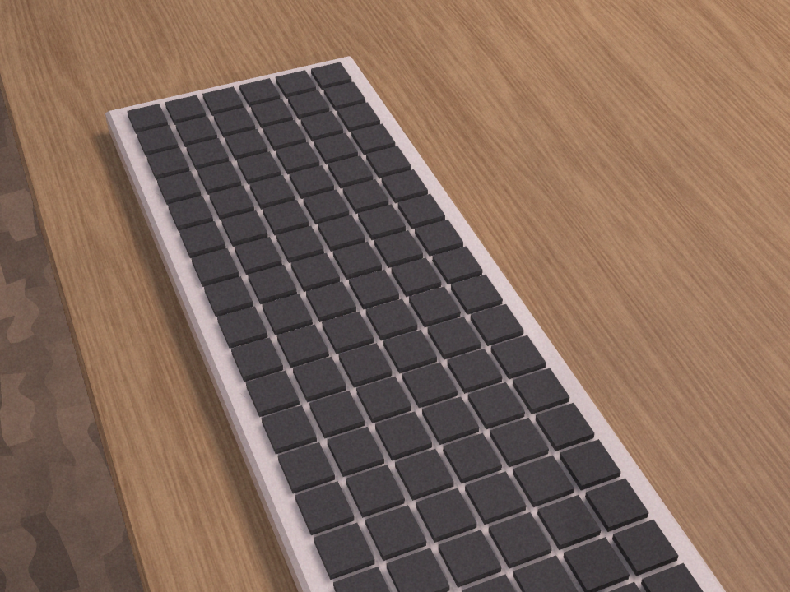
The camera is separated from point x=689, y=575 by 397 millimetres.
The distance from the camera to the keyboard seen at x=383, y=355 is 467 millimetres.
The z-distance from the camera to point x=532, y=418 is 449 millimetres.
From the camera's viewpoint, the closer of point x=517, y=83 and point x=569, y=541 is point x=569, y=541.
The straight-line distance between point x=359, y=585 and point x=689, y=575 is 110 millimetres.
Point x=279, y=428 has a depth from the camera of 441 millimetres.
